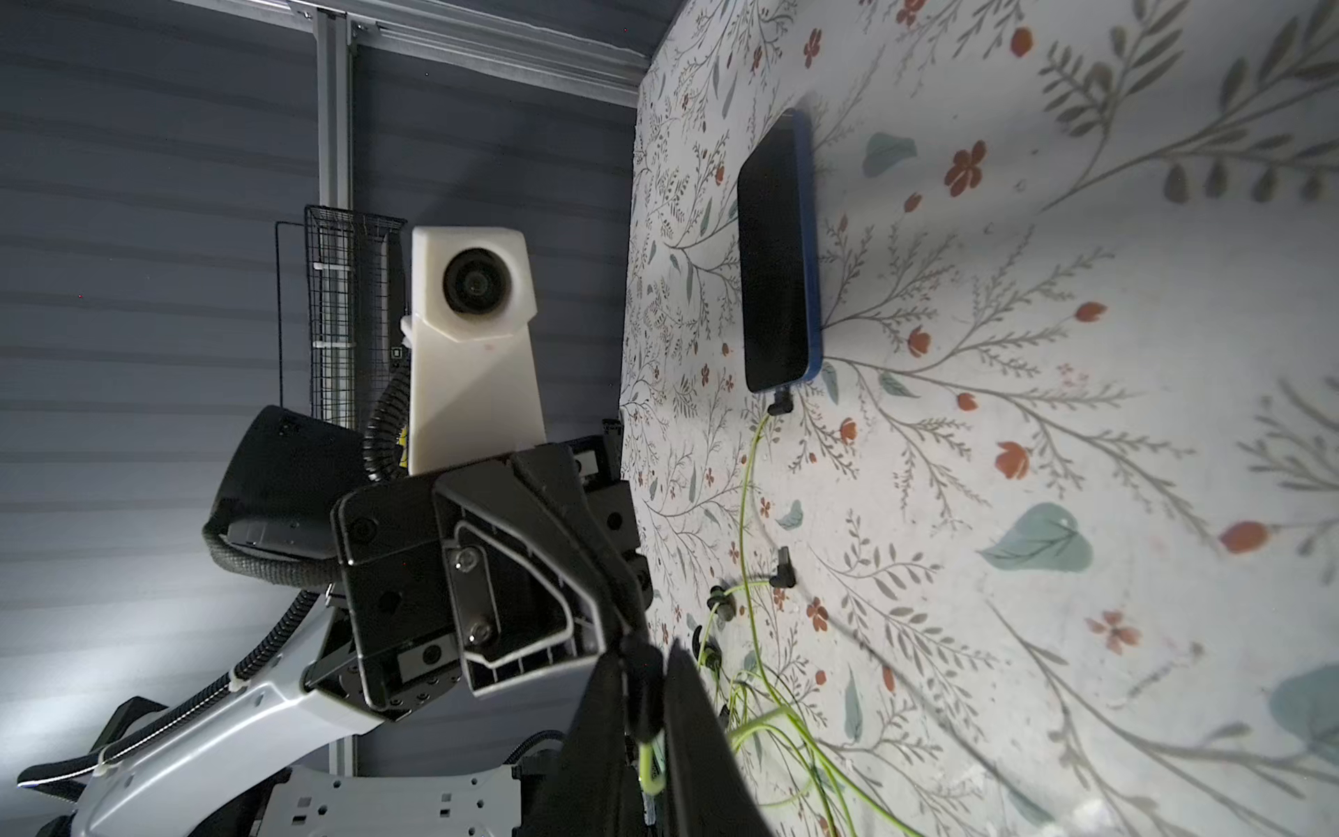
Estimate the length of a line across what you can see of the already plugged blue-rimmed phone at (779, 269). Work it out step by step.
True span ≈ 15.8 cm
Opposite edges: (772, 126), (786, 411)
Span in pixels = √((786 − 772)² + (411 − 126)²) = 285 px
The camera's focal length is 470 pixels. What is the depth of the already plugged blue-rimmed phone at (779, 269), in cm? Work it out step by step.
Depth = focal length × true span ÷ span in pixels = 470 × 15.8 ÷ 285 = 26.1 cm
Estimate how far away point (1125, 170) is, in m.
0.127
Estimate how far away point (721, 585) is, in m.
0.351
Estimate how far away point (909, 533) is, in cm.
19.1
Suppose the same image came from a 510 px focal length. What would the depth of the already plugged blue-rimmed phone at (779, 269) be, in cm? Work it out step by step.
Depth = focal length × true span ÷ span in pixels = 510 × 15.8 ÷ 285 = 28.3 cm
